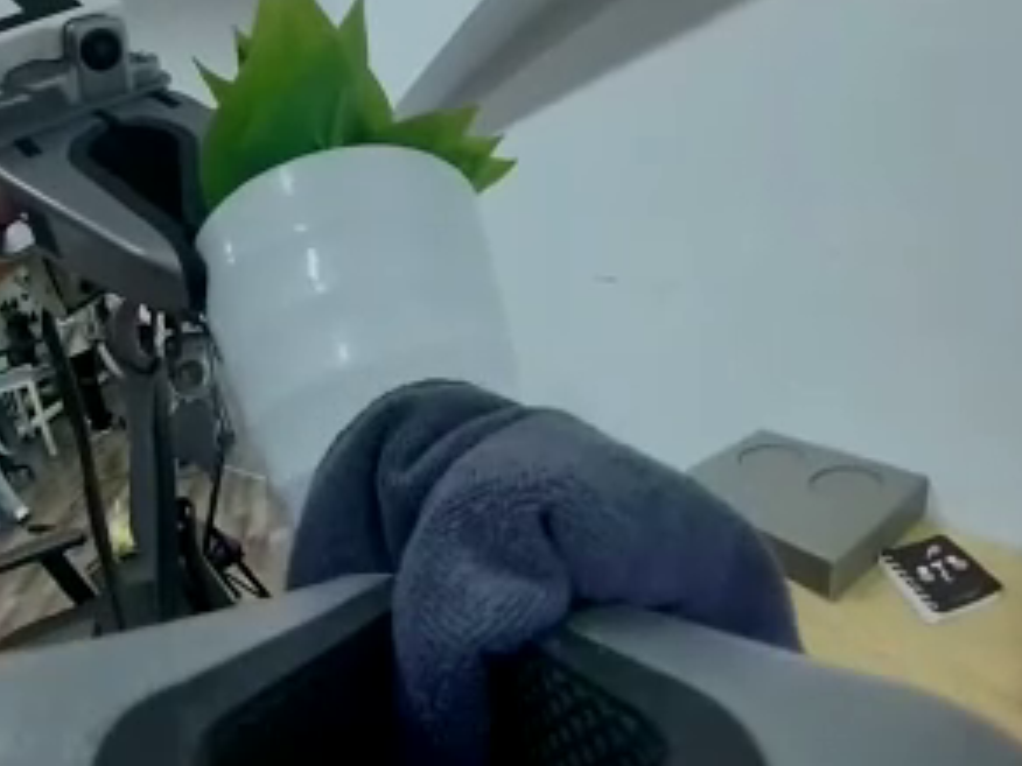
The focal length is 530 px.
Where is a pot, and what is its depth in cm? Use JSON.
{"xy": [348, 267], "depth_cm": 14.4}
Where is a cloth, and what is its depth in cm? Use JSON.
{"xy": [505, 515], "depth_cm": 8.7}
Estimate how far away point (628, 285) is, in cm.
88.7
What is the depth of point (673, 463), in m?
0.88
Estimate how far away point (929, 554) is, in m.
0.40
